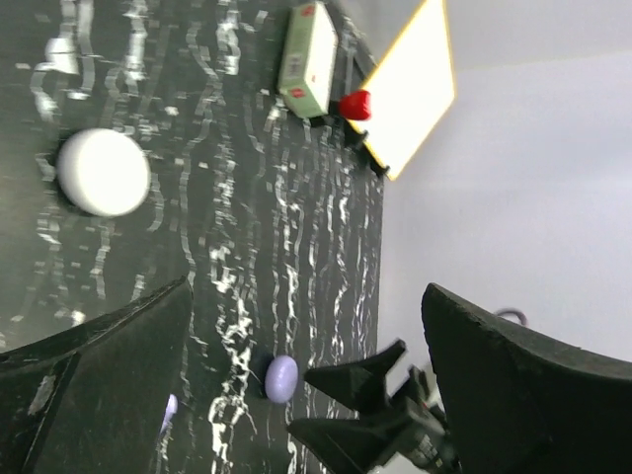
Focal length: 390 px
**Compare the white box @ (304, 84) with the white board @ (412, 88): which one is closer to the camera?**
The white box.

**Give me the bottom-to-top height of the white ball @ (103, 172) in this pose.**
1.9 centimetres.

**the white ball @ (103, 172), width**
5.0 centimetres.

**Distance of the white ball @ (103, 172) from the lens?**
21.2 centimetres.

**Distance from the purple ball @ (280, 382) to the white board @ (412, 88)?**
48.2 centimetres.

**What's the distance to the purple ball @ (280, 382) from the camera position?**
40.0 centimetres.

